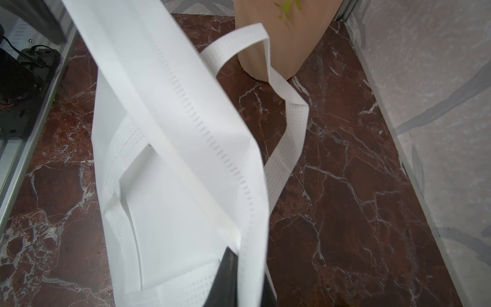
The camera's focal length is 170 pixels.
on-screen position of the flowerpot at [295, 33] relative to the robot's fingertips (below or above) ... Above
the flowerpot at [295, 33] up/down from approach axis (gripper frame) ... Up by 12.7 cm
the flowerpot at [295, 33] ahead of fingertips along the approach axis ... 26.9 cm
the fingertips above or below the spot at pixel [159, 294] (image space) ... Above
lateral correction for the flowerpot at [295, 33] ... Right
